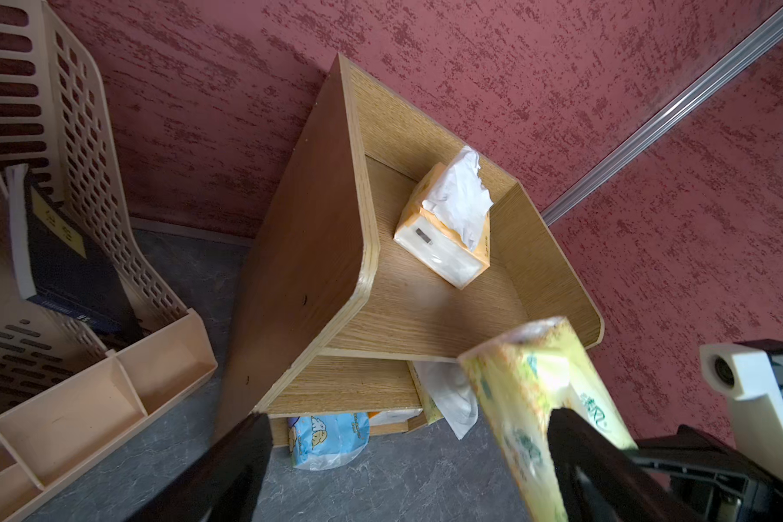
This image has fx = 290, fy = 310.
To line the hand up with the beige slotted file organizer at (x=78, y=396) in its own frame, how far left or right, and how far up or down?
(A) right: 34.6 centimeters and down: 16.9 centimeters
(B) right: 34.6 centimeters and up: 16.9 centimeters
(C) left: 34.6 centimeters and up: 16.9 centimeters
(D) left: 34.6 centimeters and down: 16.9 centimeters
(D)
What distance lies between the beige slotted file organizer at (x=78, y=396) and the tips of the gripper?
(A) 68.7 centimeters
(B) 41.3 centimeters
(B)
